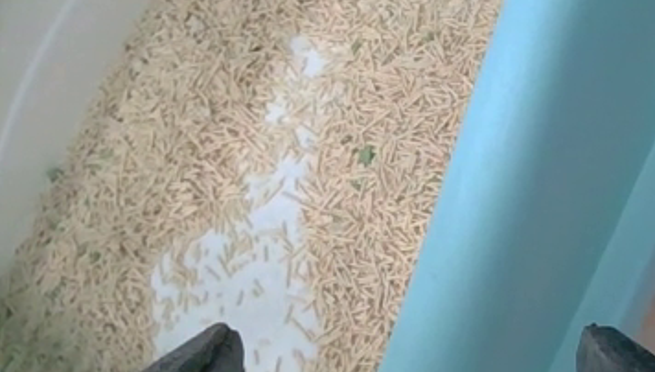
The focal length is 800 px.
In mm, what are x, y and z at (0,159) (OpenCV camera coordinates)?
(-160, -13, 421)

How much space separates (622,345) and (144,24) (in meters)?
0.371

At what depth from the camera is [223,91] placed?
415 mm

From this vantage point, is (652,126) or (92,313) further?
(92,313)

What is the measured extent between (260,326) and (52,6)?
19.8 centimetres

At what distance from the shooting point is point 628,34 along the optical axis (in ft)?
0.648

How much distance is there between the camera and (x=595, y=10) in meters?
0.185

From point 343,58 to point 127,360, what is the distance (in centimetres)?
17.7

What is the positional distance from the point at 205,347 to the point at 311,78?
0.279 metres

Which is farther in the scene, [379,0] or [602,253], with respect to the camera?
[379,0]

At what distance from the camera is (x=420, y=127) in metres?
0.353

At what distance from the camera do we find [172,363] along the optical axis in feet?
0.404

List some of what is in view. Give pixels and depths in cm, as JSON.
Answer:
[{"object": "litter box", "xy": [574, 151], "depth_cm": 19.4}]

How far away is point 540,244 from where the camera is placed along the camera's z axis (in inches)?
7.67

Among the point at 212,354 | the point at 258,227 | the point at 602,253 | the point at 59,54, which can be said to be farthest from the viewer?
the point at 59,54

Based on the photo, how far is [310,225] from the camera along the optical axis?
367mm

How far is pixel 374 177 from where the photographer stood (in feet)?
1.172

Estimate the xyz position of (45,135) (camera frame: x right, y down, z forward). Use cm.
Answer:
(-14.4, -2.5, 43.5)
